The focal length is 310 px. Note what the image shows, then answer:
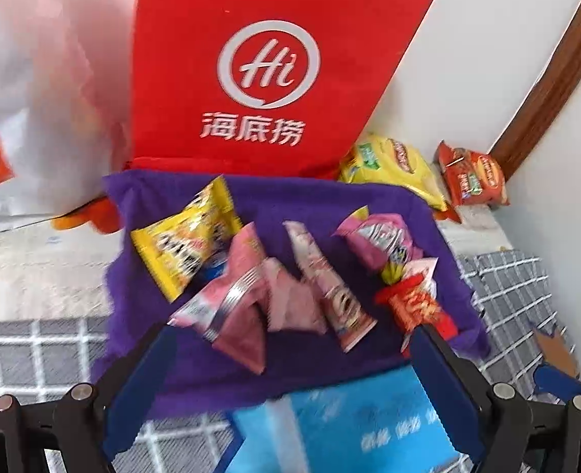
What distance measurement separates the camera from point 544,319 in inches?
15.15

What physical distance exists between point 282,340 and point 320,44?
9.74 inches

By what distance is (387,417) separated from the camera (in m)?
0.177

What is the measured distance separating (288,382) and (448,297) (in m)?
0.210

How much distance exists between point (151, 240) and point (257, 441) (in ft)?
0.581

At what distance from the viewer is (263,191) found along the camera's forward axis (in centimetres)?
32.7

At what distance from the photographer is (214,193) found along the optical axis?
0.225m

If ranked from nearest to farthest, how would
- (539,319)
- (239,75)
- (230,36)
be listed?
(230,36), (239,75), (539,319)

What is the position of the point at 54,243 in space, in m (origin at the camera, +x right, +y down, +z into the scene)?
(-0.226, 0.006, 0.239)

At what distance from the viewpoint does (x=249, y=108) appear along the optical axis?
0.863 ft

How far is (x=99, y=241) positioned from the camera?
0.259 m

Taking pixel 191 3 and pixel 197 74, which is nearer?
pixel 191 3

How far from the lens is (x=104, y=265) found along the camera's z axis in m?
0.246

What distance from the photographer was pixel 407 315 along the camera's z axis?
0.253 meters

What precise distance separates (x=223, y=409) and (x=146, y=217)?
175 mm

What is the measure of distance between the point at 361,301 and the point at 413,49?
35.1 cm

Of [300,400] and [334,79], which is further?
[334,79]

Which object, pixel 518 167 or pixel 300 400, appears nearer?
pixel 300 400

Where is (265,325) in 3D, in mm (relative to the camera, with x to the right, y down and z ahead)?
(-19, 69, 238)

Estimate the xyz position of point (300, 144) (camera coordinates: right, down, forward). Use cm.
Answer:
(1.0, -9.3, 30.7)

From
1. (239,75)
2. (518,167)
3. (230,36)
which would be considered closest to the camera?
(230,36)

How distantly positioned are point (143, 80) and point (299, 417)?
0.880 feet

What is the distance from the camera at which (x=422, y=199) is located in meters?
0.386
